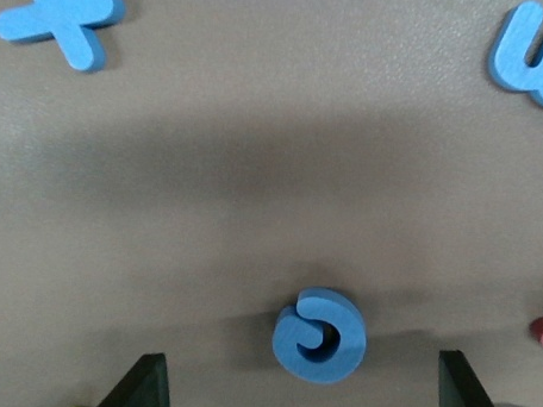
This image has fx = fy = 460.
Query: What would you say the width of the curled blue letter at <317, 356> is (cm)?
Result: Just about 3.2 centimetres.
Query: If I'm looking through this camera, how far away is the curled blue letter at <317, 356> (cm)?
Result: About 16.4 centimetres from the camera.
